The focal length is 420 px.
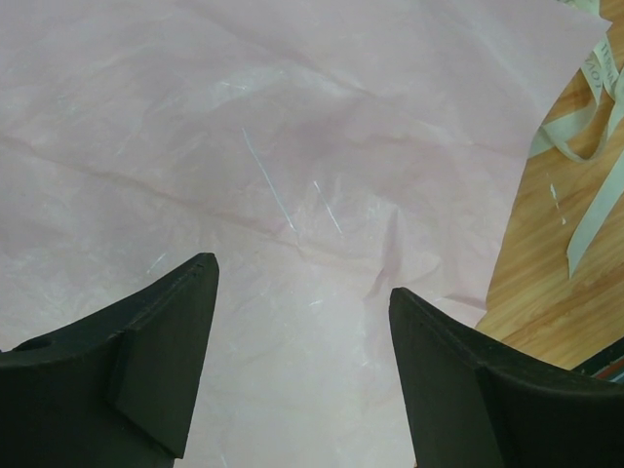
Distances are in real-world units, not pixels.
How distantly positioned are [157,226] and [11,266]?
0.10 metres

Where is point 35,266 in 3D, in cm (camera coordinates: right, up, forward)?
(-19.8, -2.3, 29.3)

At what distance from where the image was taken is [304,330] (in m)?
0.35

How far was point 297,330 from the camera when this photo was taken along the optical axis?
13.71 inches

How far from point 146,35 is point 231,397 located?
28.6cm

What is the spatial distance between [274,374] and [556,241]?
30.2 centimetres

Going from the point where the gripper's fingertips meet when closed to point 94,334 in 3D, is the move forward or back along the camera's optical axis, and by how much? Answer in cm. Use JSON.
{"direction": "back", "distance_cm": 7.0}

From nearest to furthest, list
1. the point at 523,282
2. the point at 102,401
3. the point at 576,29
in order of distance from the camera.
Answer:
the point at 102,401
the point at 576,29
the point at 523,282

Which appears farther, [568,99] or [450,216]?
[568,99]

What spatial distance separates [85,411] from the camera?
0.06 metres

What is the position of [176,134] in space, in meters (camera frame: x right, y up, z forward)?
(-0.102, 0.076, 0.315)

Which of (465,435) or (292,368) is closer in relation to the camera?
(465,435)

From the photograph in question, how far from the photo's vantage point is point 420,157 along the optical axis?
361mm

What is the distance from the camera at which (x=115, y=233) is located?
307mm

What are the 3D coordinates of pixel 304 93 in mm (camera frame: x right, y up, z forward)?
(-6, 114, 341)

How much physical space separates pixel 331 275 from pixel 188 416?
23.7 cm

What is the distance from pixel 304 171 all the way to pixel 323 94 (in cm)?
6.5

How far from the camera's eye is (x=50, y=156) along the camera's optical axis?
292mm

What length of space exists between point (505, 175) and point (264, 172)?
0.21 meters

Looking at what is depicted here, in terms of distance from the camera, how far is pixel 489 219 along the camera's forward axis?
1.207 ft

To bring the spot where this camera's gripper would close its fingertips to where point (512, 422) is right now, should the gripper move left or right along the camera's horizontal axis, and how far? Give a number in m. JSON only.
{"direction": "right", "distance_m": 0.035}

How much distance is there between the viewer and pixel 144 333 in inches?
3.45

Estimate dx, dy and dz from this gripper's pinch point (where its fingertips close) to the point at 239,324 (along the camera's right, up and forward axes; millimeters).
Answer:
(-53, -52, 187)

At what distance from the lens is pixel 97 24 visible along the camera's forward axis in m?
0.30

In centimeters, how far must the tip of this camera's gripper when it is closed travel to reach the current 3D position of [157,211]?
20.3

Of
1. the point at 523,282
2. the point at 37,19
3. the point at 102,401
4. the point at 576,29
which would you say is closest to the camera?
the point at 102,401
